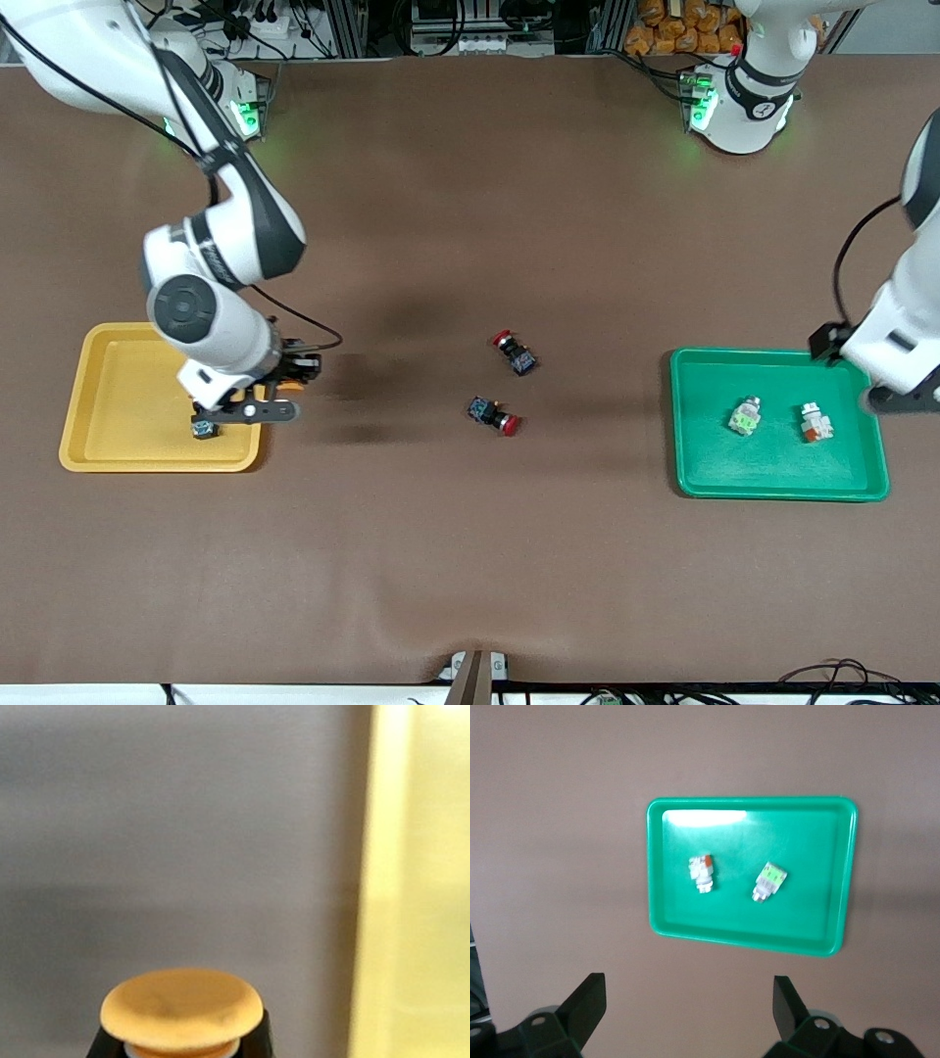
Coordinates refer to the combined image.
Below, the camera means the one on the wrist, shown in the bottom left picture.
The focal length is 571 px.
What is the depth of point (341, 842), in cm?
25.8
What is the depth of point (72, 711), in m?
0.248
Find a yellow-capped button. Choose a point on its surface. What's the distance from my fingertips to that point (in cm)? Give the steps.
Where the fingertips would meet: at (185, 1039), depth ≈ 16.4 cm
Yellow-capped button: at (182, 1010), depth ≈ 13.1 cm
Forward = object depth − fingertip depth = 13.1 − 16.4 = -3.3 cm
Right of the fingertips ≈ 0.1 cm
Down from the fingertips ≈ -1.9 cm
Distance = √(forward² + right² + down²) = √((-3.3)² + 0.1² + (-1.9)²) = 3.8 cm
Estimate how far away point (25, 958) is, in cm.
27.5
